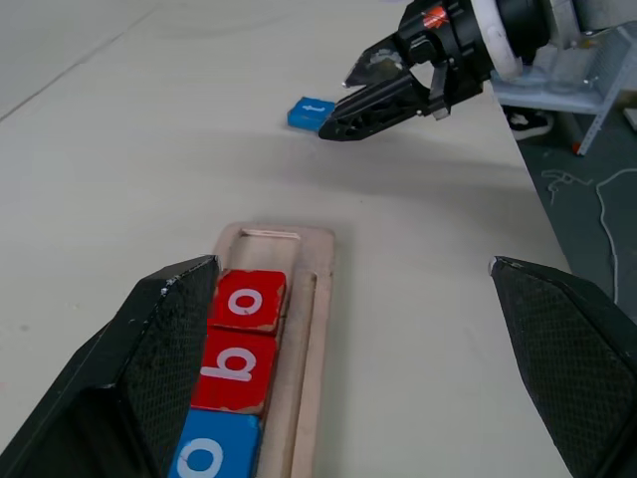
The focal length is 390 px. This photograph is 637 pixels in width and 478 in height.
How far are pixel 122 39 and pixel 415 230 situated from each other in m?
0.36

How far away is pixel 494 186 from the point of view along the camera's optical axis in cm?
24.5

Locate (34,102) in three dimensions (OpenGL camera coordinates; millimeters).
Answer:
(-219, 107, -298)

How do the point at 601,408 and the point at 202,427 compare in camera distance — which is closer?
the point at 601,408

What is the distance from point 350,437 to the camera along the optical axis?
0.455ft

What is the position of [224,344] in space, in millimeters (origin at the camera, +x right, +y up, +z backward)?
(-36, -40, -152)

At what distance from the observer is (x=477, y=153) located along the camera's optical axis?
271 millimetres

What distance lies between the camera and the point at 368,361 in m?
0.16

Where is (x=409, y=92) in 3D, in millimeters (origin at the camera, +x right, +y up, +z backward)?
(52, 85, -224)

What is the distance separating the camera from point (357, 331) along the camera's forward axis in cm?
16.9

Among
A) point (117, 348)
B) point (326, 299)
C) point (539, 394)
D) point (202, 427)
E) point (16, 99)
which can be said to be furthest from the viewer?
point (16, 99)

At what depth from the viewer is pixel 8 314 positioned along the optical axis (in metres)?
0.17

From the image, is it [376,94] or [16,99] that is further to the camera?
[16,99]

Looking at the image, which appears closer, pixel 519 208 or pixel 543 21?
pixel 543 21

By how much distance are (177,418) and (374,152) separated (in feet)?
0.73

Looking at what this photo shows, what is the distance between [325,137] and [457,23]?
0.349ft

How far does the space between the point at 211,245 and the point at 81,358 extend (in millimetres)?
146

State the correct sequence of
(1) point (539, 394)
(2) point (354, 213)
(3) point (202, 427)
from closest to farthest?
(1) point (539, 394)
(3) point (202, 427)
(2) point (354, 213)

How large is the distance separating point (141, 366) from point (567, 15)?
236mm

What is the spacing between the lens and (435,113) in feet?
0.71

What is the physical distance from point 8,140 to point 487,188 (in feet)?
1.03

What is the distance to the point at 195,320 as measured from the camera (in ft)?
0.28

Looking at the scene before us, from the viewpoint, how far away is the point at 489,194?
23.9 cm
